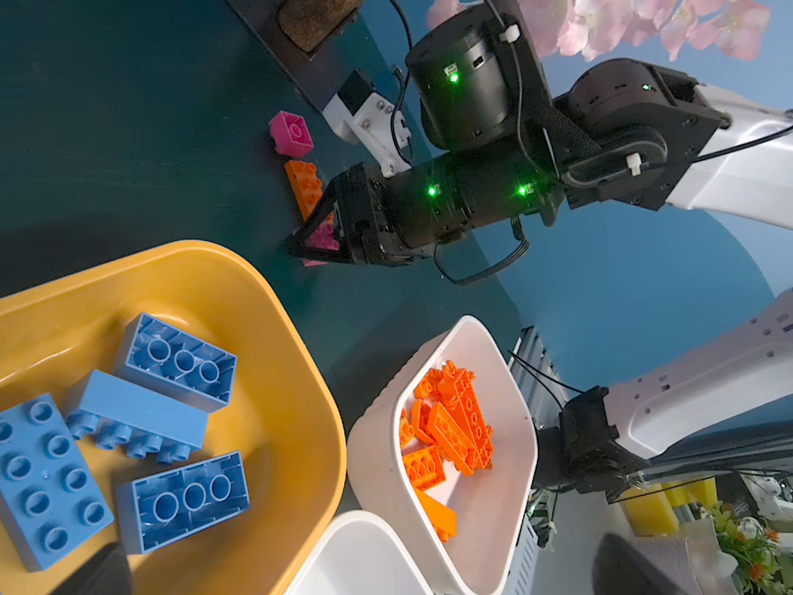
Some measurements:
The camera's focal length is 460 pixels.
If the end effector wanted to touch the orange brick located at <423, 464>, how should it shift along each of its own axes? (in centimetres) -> Measured from the fingertips in gripper coordinates, the orange brick located at <423, 464> lies 6.0 centimetres to the right, 22.8 centimetres down and 24.7 centimetres forward.
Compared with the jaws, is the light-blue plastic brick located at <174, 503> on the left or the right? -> Left, that's it.
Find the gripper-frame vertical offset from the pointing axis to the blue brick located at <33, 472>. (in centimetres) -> The up/down offset of the blue brick located at <33, 472> from the tool axis, in the gripper frame, is 6.2 centimetres down.
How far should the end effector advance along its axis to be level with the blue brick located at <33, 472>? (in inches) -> Around 3.3 inches to go.
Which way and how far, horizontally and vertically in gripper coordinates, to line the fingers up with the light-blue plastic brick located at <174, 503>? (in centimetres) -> Go 9.3 centimetres to the left and 10.7 centimetres down.
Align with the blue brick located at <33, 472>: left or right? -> Easy: left.
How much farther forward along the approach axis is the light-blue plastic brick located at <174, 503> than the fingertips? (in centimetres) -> About 10.6 centimetres.
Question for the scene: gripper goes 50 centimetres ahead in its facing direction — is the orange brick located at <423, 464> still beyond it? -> No.
